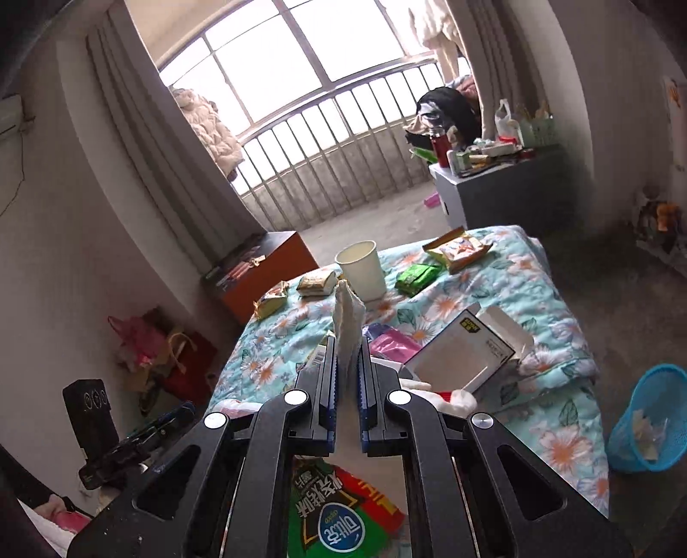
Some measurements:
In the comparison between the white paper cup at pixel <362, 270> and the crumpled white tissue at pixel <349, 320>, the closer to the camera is the crumpled white tissue.
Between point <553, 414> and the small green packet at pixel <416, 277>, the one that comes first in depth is point <553, 414>.
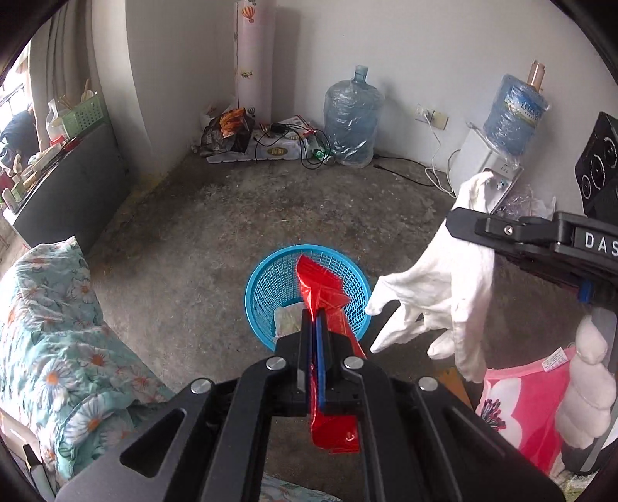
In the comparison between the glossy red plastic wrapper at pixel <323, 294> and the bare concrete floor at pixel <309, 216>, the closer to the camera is the glossy red plastic wrapper.
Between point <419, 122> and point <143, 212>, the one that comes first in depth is point <143, 212>.
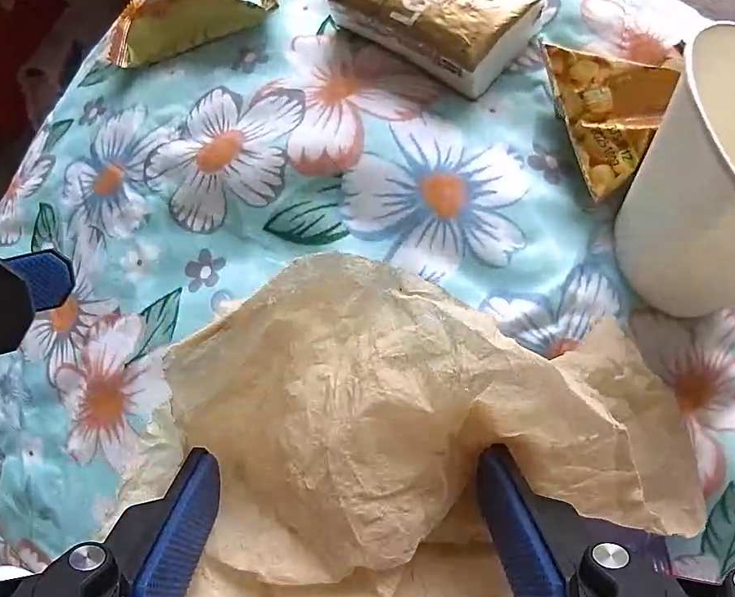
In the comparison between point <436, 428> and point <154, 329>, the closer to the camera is point <436, 428>.
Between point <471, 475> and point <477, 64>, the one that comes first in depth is point <471, 475>.
